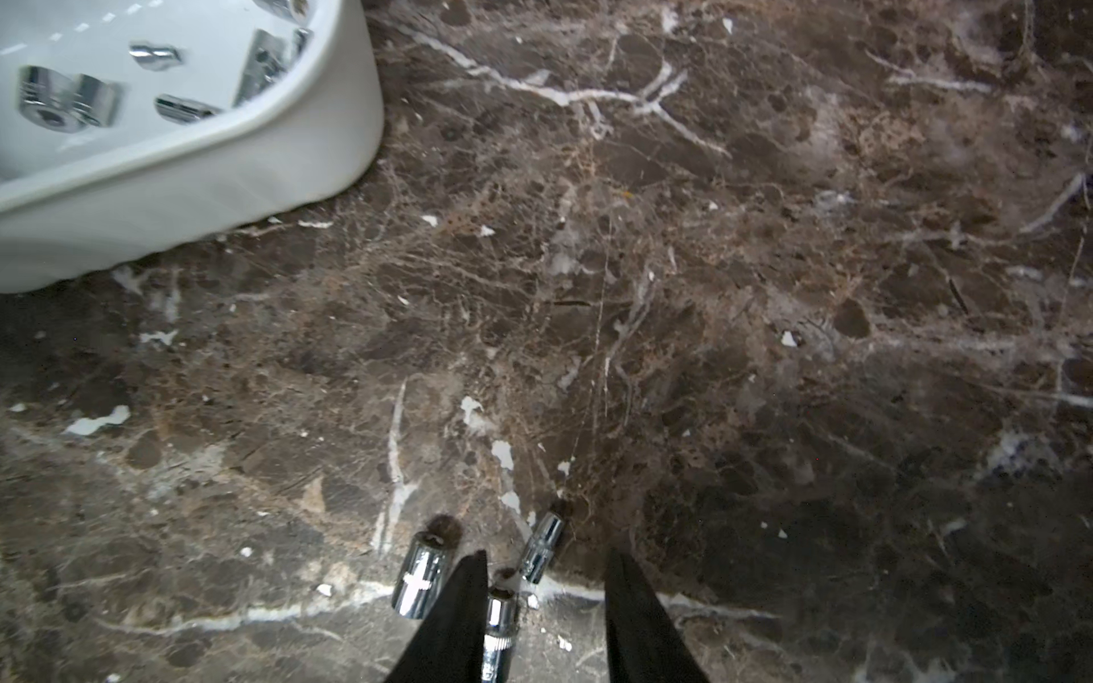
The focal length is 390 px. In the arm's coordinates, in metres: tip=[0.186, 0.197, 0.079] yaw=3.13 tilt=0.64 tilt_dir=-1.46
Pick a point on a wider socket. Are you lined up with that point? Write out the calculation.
Wider socket: pixel (422, 573)
Going straight down, the gripper lands at: (558, 504)
Error right in the image ≈ -0.052 m
Error up in the image ≈ -0.022 m
Image right, in the arm's axes = (cos(yaw), sin(yaw)) = (cos(3.13), sin(3.13)) = (-1.000, 0.012)
Image up, in the arm's axes = (-sin(yaw), cos(yaw)) = (-0.012, -1.000)
Move = error right * image right + error up * image up = -0.052 * (-1.000, 0.012) + (-0.022) * (-0.012, -1.000) = (0.052, 0.021) m
Target = tip + move = (0.186, 0.197) + (0.052, 0.021) = (0.238, 0.218) m
Length of the move = sqrt(0.052^2 + 0.021^2) = 0.056 m
Lined up (within 0.02 m)? 0.056 >= 0.02, so no
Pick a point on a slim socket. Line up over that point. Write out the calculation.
Slim socket: pixel (542, 547)
Going straight down, the gripper lands at: (558, 504)
Error right in the image ≈ -0.006 m
Error up in the image ≈ -0.014 m
Image right, in the arm's axes = (cos(yaw), sin(yaw)) = (cos(3.13), sin(3.13)) = (-1.000, 0.012)
Image up, in the arm's axes = (-sin(yaw), cos(yaw)) = (-0.012, -1.000)
Move = error right * image right + error up * image up = -0.006 * (-1.000, 0.012) + (-0.014) * (-0.012, -1.000) = (0.006, 0.014) m
Target = tip + move = (0.186, 0.197) + (0.006, 0.014) = (0.192, 0.211) m
Length of the move = sqrt(0.006^2 + 0.014^2) = 0.015 m
Already lined up (within 0.02 m)? 0.015 < 0.02, so yes
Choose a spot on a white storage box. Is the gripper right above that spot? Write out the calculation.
White storage box: pixel (237, 172)
Going straight down, the gripper lands at: (558, 504)
Error right in the image ≈ -0.123 m
Error up in the image ≈ 0.122 m
Image right, in the arm's axes = (cos(yaw), sin(yaw)) = (cos(3.13), sin(3.13)) = (-1.000, 0.012)
Image up, in the arm's axes = (-sin(yaw), cos(yaw)) = (-0.012, -1.000)
Move = error right * image right + error up * image up = -0.123 * (-1.000, 0.012) + 0.122 * (-0.012, -1.000) = (0.122, -0.123) m
Target = tip + move = (0.186, 0.197) + (0.122, -0.123) = (0.308, 0.074) m
Length of the move = sqrt(0.122^2 + (-0.123)^2) = 0.173 m
Lined up (within 0.02 m)? 0.173 >= 0.02, so no
